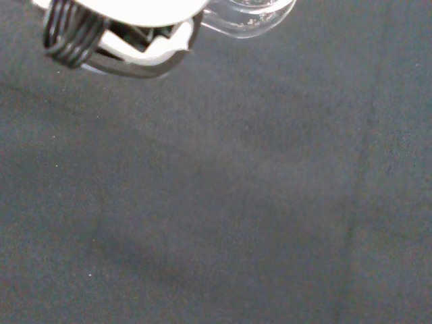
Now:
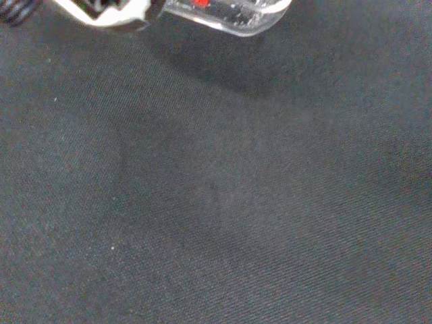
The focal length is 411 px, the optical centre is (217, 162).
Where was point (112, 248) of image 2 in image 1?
[89, 275]
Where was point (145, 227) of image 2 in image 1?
[114, 262]
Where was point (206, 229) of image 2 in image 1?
[156, 266]
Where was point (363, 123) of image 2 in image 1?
[272, 196]
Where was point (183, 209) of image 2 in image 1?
[142, 250]
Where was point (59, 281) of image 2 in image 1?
[50, 297]
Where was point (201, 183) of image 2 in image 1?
[156, 233]
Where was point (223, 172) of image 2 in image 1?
[172, 225]
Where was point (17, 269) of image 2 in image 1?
[22, 287]
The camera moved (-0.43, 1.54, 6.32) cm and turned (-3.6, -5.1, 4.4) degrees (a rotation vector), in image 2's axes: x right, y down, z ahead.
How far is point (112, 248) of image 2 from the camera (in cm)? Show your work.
Match in image 1: (89, 275)
Lens distortion: small
Without the rotation = (89, 275) rotated by (3.6, 5.1, -4.4) degrees = (137, 253)
Shift in x = 137 - 112 = 25 px
Pixels from centre = 137 - 217 = -80 px
Depth = (focal length · move right - pixels from centre · move ahead) / shift = (411 · (-0.43) - (-80) · 6.32) / 25 = (-176.73 - (-505.6)) / 25 = 328.87 / 25 = 13.2 cm
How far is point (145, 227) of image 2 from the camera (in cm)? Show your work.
Match in image 1: (114, 262)
Lens distortion: small
Without the rotation = (114, 262) rotated by (3.6, 5.1, -4.4) degrees = (160, 240)
Shift in x = 160 - 145 = 15 px
Pixels from centre = 160 - 217 = -57 px
Depth = (focal length · move right - pixels from centre · move ahead) / shift = (411 · (-0.43) - (-57) · 6.32) / 15 = (-176.73 - (-360.24)) / 15 = 183.51 / 15 = 12.2 cm
